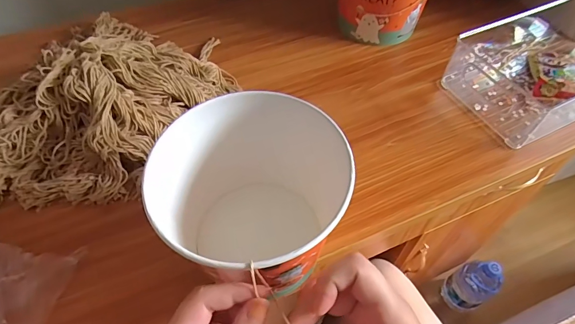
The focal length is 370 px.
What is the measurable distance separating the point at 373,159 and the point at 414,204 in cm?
7.4

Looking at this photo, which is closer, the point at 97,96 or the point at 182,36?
the point at 97,96

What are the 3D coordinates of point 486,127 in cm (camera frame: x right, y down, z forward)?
(26.2, -4.6, 48.5)

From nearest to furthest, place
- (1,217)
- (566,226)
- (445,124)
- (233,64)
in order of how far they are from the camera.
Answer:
1. (1,217)
2. (445,124)
3. (233,64)
4. (566,226)

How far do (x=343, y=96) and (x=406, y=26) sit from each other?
162 millimetres

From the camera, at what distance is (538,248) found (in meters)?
1.194

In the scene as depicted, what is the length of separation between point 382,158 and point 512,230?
3.189 ft

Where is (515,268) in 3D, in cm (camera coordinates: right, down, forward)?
(75.9, 35.3, 122.9)

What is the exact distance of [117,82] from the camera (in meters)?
0.444

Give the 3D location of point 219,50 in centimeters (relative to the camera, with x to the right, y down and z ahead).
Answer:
(-10.7, -17.6, 58.3)

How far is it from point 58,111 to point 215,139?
0.724ft

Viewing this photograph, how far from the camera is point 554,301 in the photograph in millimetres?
690

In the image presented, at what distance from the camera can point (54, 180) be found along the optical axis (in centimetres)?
42.3

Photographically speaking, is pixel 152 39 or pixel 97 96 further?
pixel 152 39

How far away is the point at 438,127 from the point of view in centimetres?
49.3

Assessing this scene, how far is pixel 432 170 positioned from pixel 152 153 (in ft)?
1.066

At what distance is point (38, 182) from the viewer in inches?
16.71

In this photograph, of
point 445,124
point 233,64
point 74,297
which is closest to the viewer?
point 74,297

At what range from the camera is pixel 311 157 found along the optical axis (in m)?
0.381

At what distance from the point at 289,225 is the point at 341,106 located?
0.193m

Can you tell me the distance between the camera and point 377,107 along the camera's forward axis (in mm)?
505

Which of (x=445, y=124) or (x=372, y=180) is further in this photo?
(x=445, y=124)

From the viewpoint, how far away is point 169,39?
1.973ft
